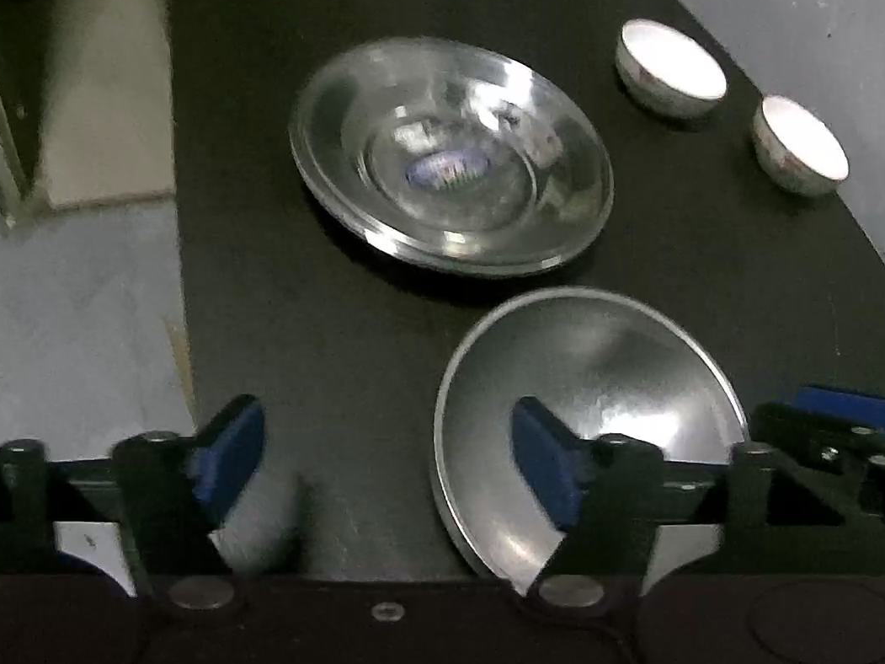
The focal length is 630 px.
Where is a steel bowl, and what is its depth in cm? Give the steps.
Position in the image: (448, 155)
Edges: (291, 125), (612, 189)
Apparent span = √((612 − 291)² + (189 − 125)²) = 327 px
Real span ≈ 16.5 cm
Depth = focal length × real span ÷ apparent span = 630 × 16.5 ÷ 327 = 31.8 cm
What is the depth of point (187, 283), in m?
0.268
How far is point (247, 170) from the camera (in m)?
0.314
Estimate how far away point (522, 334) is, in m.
0.228
